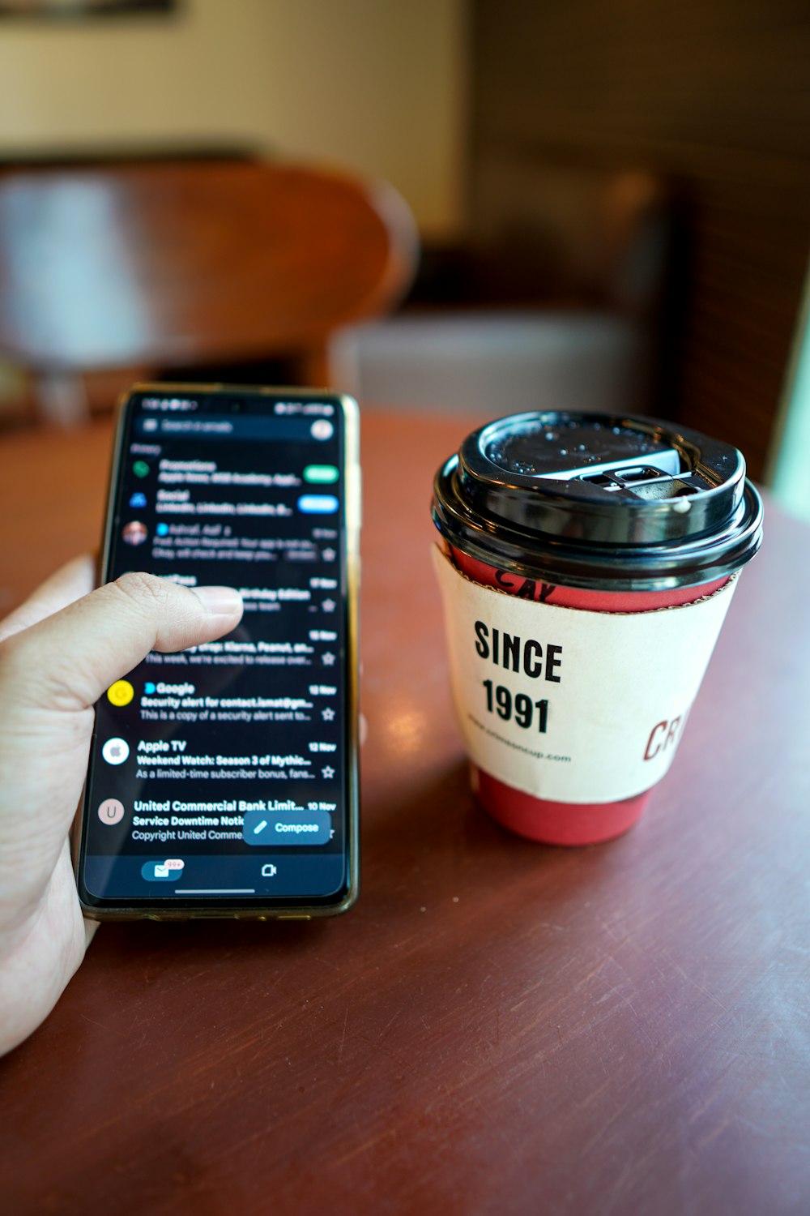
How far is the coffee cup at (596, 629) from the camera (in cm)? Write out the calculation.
Opposite edges: (590, 413), (590, 844)
True size parallel to the image plane ≈ 16.4 cm
Size in the image = 844 - 413 = 431 px
Focal length ≈ 860 px
Depth = focal length * true size / size in the image = 860 * 16.4 / 431 = 32.7 cm
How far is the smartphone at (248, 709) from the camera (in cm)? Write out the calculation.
Opposite edges: (211, 386), (211, 918)
True size parallel to the image plane ≈ 24.2 cm
Size in the image = 918 - 386 = 532 px
Depth = focal length * true size / size in the image = 860 * 24.2 / 532 = 39.1 cm
